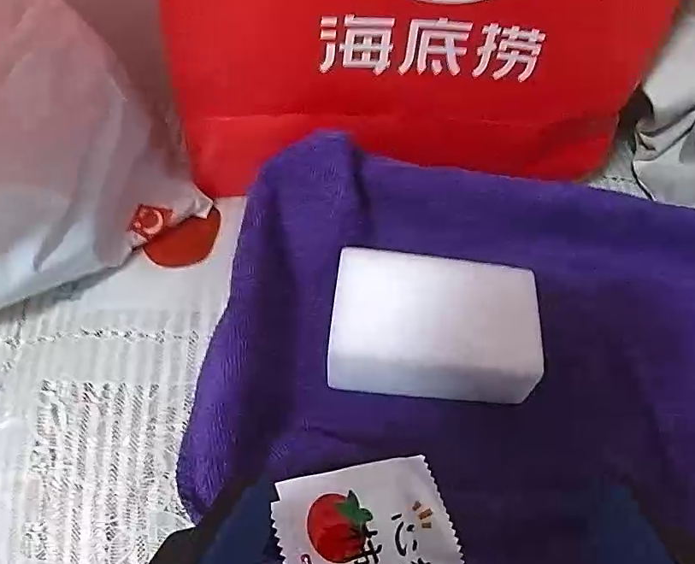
Please report the distance between the lens and the spot at pixel 154,108. 0.244 metres
What's the z-distance of the spot at pixel 359,237 from the camera? 0.236 metres
please estimate depth for the spot at pixel 125,342 0.218 metres
Give me the depth of the spot at pixel 297,282. 0.220 metres
What distance is there between the spot at pixel 297,282 and the spot at pixel 363,514? 0.100 metres
For this photo, is the spot at pixel 458,205 or the spot at pixel 213,433 closer to the camera? the spot at pixel 213,433
Where along the depth axis is the spot at pixel 363,514, counting from the camera? 0.157 metres
